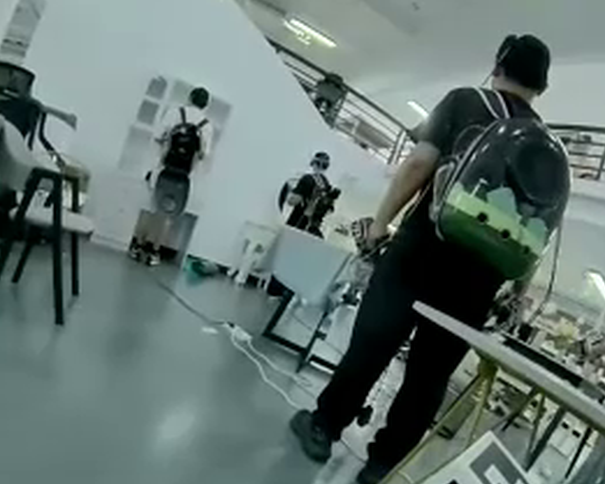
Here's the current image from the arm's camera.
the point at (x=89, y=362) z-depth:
45.2 in
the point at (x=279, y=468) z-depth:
40.2 in
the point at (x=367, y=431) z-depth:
64.1 in
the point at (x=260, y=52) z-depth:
173.7 in
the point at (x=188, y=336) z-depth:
73.8 in
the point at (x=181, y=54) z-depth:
154.6 in
